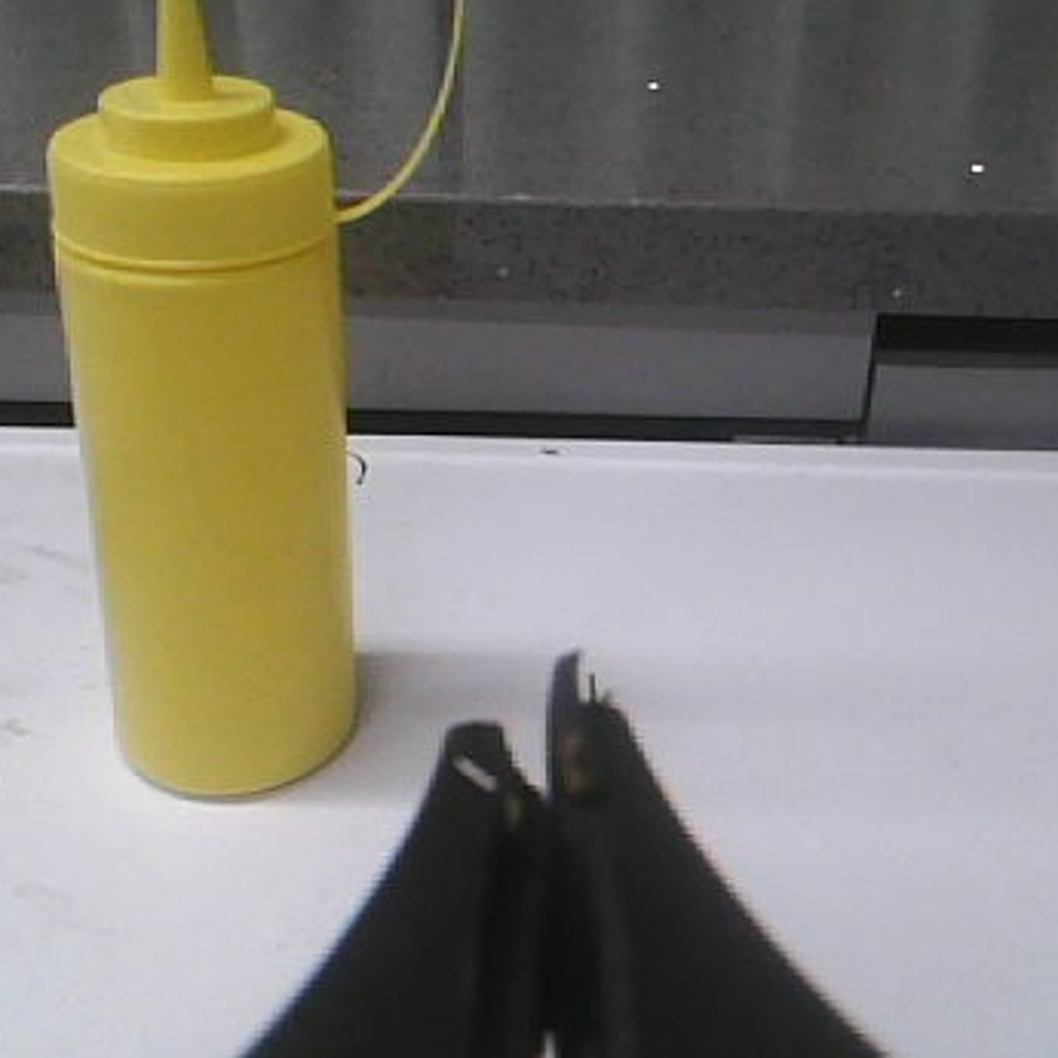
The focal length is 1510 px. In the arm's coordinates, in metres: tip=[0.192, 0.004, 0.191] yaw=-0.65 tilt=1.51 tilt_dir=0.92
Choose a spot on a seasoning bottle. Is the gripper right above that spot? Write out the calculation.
Seasoning bottle: pixel (207, 443)
Where the gripper would land: below the picture
Error right in the picture: about -0.071 m
Error up in the picture: about 0.205 m
Picture right, in the arm's axes = (cos(yaw), sin(yaw)) = (cos(-0.65), sin(-0.65)) = (0.796, -0.605)
Picture up, in the arm's axes = (-sin(yaw), cos(yaw)) = (0.605, 0.796)
Move = error right * picture right + error up * picture up = -0.071 * (0.796, -0.605) + 0.205 * (0.605, 0.796) = (0.068, 0.206) m
New position = tip + move = (0.192, 0.004) + (0.068, 0.206) = (0.260, 0.210) m
Length of the move = sqrt(0.068^2 + 0.206^2) = 0.217 m
Lined up (within 0.02 m)? 0.217 >= 0.02, so no
